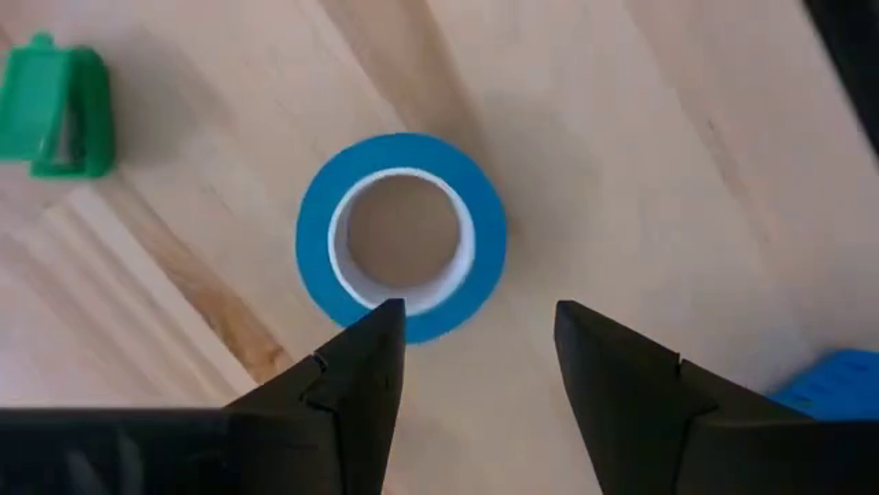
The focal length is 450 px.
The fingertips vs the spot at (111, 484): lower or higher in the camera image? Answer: Higher.
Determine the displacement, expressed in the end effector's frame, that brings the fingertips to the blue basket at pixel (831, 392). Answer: Right 12.6 cm, down 4.3 cm, forward 3.2 cm.
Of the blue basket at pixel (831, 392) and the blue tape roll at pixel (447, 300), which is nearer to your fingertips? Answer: The blue tape roll.
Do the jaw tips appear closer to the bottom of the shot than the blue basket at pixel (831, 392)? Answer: No.
